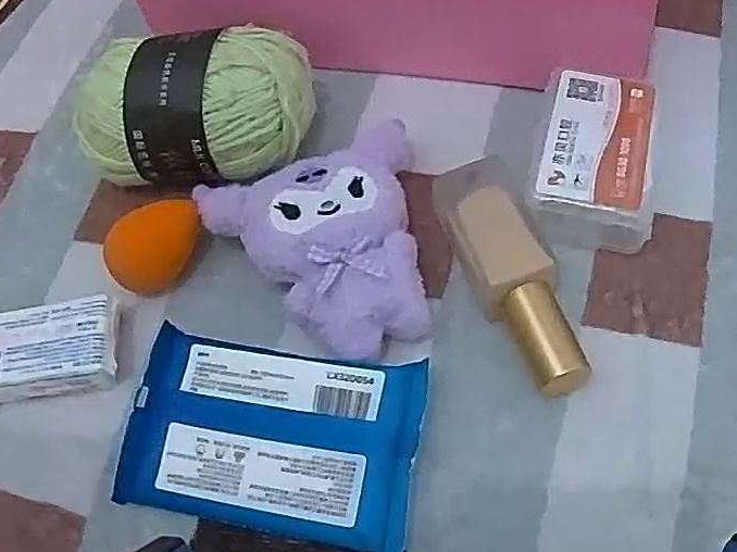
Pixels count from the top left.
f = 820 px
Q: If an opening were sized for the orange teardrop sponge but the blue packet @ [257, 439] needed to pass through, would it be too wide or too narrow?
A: too narrow
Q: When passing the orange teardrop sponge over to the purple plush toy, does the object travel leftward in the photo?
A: no
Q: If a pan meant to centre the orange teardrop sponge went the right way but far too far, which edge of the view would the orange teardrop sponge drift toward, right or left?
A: right
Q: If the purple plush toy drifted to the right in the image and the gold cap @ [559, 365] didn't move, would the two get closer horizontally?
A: yes
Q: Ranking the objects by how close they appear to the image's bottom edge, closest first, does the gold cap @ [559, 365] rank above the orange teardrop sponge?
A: yes
